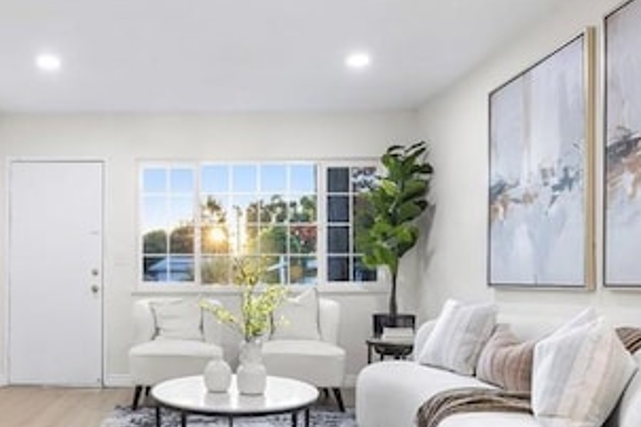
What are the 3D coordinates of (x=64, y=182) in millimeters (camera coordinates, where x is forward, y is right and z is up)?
(5641, -2426, 304)

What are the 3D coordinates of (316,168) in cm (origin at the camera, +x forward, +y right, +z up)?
(611, -8, 41)

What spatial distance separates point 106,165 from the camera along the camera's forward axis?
5.73 meters

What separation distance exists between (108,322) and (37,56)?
2521 millimetres

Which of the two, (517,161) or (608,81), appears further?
(517,161)

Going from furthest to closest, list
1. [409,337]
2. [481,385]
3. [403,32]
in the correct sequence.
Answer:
[409,337]
[403,32]
[481,385]

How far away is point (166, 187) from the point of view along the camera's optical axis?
19.2 feet

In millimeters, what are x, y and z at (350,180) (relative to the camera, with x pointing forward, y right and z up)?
(6172, 235, 286)

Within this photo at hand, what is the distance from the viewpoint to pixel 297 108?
19.4 ft

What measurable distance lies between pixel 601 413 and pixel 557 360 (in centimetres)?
23

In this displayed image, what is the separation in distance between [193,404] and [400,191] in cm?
325

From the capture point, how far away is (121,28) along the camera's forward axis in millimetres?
3815

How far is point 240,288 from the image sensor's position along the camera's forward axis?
5.77 meters

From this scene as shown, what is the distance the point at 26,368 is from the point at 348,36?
4041 mm

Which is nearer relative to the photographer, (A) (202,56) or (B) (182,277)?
(A) (202,56)

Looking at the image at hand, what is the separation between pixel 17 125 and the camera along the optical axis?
18.4ft

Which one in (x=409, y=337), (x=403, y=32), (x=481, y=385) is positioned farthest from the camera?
(x=409, y=337)

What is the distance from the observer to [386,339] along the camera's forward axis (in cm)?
505

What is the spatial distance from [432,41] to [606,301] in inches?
78.6

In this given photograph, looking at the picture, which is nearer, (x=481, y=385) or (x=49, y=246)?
(x=481, y=385)

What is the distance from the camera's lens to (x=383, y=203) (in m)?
5.62

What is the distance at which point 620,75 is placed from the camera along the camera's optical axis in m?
3.36

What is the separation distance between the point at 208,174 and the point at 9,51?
226cm
